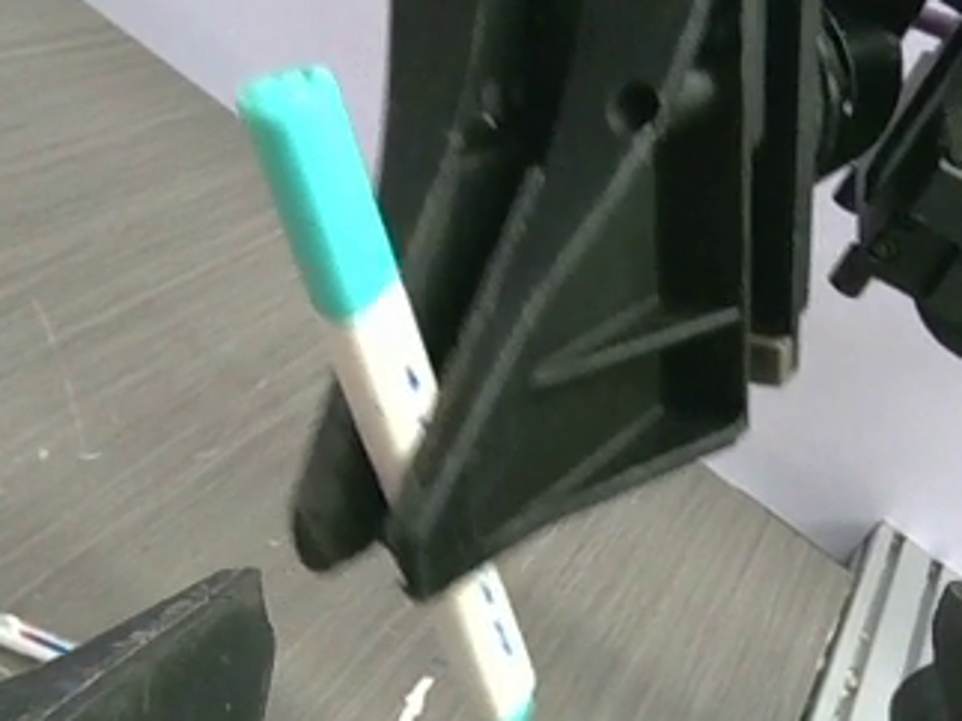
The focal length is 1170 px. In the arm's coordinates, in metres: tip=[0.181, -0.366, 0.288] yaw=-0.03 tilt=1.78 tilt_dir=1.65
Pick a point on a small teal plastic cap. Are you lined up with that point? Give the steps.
Small teal plastic cap: at (296, 114)
Spot straight below the gripper: below the image
Offset right in the image ≈ -0.057 m
Offset up in the image ≈ 0.026 m
Image right, in the arm's axes = (cos(yaw), sin(yaw)) = (cos(-0.03), sin(-0.03)) = (1.000, -0.030)
Image up, in the arm's axes = (-sin(yaw), cos(yaw)) = (0.030, 1.000)
Move = offset right × image right + offset up × image up = -0.057 × (1.000, -0.030) + 0.026 × (0.030, 1.000) = (-0.056, 0.028) m
New position = tip + move = (0.181, -0.366) + (-0.056, 0.028) = (0.125, -0.338) m
Distance to move = √((-0.056)² + 0.028²) = 0.063 m
Lined up (within 0.02 m)? 0.063 ≥ 0.02, so no
